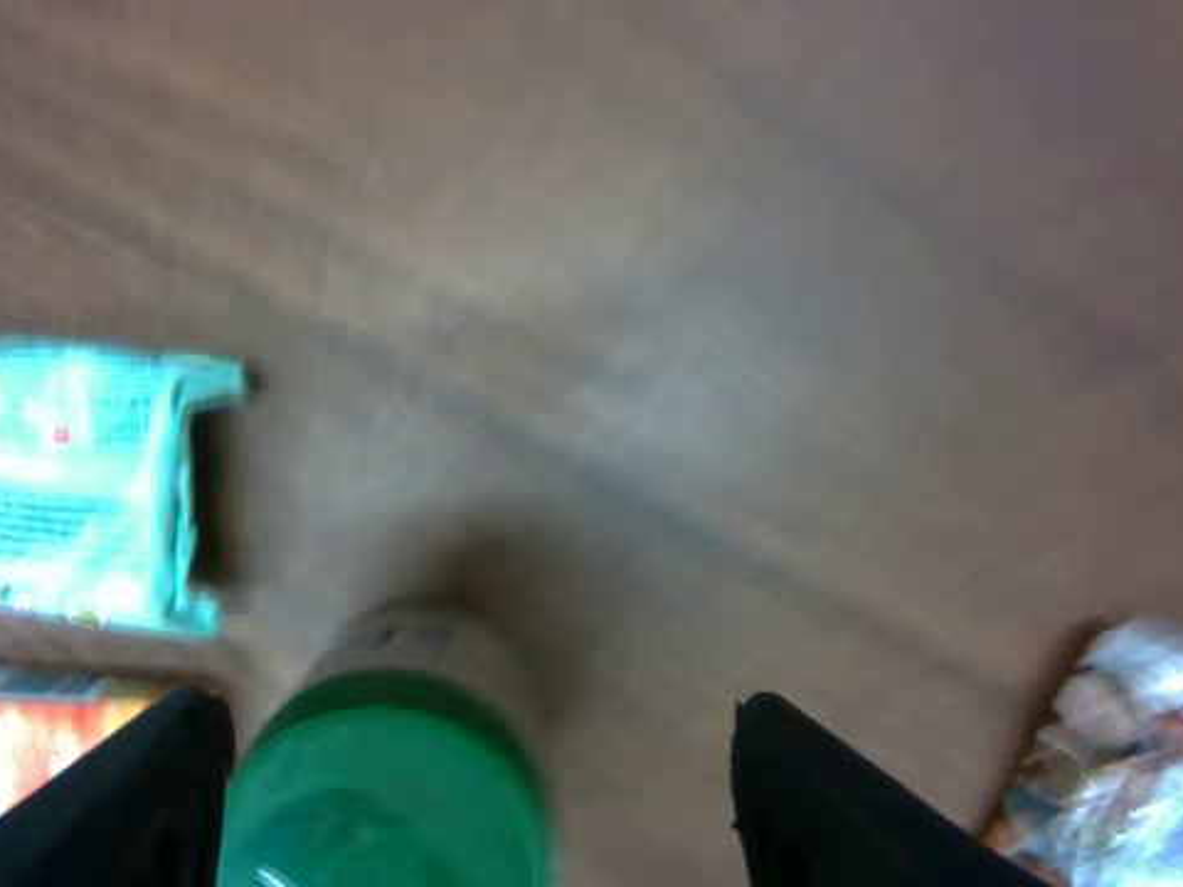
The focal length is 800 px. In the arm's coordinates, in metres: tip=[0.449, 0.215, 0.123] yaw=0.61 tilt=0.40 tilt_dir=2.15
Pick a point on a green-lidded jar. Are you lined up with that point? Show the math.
Green-lidded jar: at (388, 787)
Going straight down, the gripper lands at: (493, 548)
Offset right in the image ≈ -0.017 m
Offset up in the image ≈ -0.021 m
Image right, in the arm's axes = (cos(yaw), sin(yaw)) = (cos(0.61), sin(0.61)) = (0.820, 0.573)
Image up, in the arm's axes = (-sin(yaw), cos(yaw)) = (-0.573, 0.820)
Move = offset right * image right + offset up * image up = -0.017 * (0.820, 0.573) + (-0.021) * (-0.573, 0.820) = (-0.002, -0.027) m
Goal = tip + move = (0.449, 0.215) + (-0.002, -0.027) = (0.447, 0.188) m
Length of the move = sqrt((-0.002)^2 + (-0.027)^2) = 0.027 m
Lined up (within 0.02 m)? 0.027 >= 0.02, so no
